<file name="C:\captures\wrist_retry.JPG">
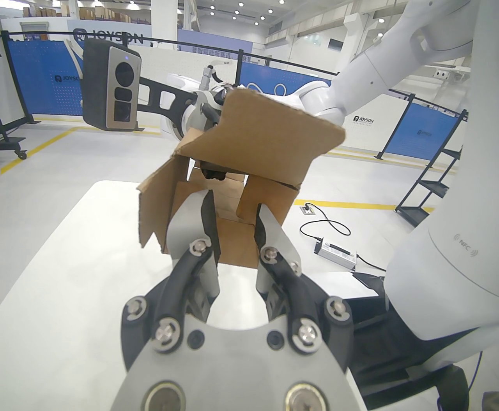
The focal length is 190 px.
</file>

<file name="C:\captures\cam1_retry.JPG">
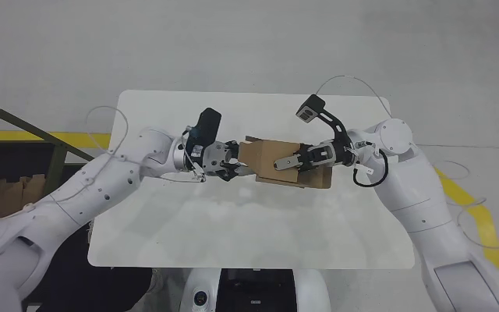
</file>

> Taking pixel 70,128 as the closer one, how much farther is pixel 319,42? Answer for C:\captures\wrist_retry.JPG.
1.93 m
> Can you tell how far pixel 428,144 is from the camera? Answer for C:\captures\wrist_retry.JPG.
3.26 m
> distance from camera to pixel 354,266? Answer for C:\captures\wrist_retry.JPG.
1.23 m
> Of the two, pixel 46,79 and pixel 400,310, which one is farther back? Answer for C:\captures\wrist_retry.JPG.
Pixel 46,79
